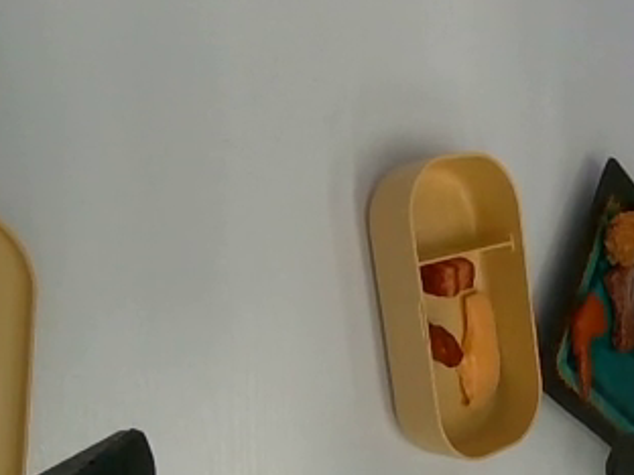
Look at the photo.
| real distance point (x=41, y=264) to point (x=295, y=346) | 143 mm |
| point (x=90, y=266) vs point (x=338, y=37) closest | point (x=90, y=266) |
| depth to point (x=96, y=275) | 382 mm |
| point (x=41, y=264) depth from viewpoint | 367 mm |
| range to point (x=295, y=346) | 445 mm |
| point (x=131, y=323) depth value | 389 mm |
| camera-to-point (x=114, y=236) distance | 388 mm |
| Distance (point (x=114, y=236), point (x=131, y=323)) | 42 mm |
